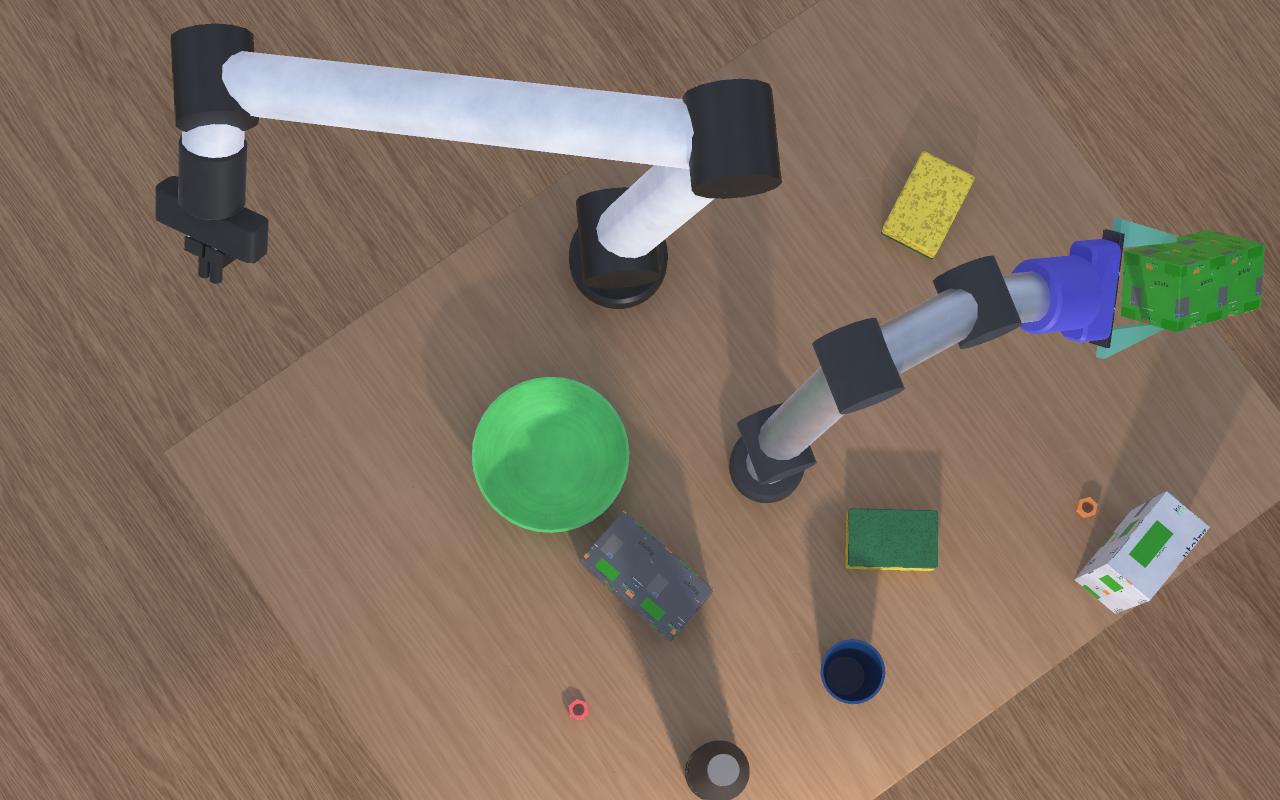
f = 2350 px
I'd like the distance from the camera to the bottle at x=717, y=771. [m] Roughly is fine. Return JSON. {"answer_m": 2.2}
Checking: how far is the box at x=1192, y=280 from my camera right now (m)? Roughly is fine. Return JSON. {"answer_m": 2.2}
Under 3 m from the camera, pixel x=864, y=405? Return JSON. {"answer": true}
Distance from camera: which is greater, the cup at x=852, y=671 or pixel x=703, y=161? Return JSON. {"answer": "cup at x=852, y=671"}
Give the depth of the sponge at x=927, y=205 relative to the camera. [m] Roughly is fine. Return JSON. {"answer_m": 2.5}
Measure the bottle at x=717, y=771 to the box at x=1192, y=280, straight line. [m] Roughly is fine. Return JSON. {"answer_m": 0.6}
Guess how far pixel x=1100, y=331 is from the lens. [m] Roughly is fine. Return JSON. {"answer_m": 2.2}
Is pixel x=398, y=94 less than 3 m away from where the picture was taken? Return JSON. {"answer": true}
